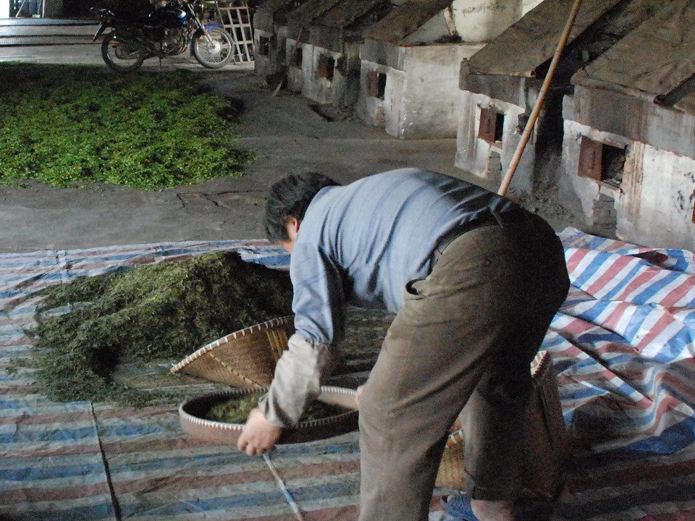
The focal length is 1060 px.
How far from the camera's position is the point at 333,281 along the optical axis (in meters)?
3.00

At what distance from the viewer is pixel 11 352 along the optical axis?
15.5ft

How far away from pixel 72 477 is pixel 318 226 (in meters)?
1.38

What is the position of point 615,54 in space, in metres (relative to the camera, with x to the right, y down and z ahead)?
(1.70, -1.33, 7.09)

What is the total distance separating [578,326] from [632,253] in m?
0.96

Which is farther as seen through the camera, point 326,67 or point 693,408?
point 326,67

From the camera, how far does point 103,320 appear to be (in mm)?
4853

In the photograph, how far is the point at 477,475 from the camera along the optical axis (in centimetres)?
329

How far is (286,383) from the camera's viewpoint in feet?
9.84

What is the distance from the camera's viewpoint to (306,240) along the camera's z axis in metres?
2.99

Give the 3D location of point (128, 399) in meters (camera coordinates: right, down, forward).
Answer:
(-0.89, 0.57, 4.24)

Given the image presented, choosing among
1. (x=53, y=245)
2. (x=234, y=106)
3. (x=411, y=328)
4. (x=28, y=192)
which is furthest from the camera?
(x=234, y=106)

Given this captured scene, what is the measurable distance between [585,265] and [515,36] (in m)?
3.12

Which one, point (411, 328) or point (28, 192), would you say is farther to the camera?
point (28, 192)

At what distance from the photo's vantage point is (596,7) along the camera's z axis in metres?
7.96

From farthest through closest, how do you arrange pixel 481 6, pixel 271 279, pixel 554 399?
pixel 481 6 > pixel 271 279 > pixel 554 399

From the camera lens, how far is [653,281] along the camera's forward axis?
5572 millimetres

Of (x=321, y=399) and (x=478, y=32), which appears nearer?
(x=321, y=399)

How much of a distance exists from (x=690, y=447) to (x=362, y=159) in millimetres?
5889

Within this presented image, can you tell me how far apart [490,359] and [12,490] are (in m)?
1.71

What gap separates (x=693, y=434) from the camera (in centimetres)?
407

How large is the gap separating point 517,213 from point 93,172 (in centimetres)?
613

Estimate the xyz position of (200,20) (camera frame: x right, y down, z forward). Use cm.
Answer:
(-245, -401, 1740)
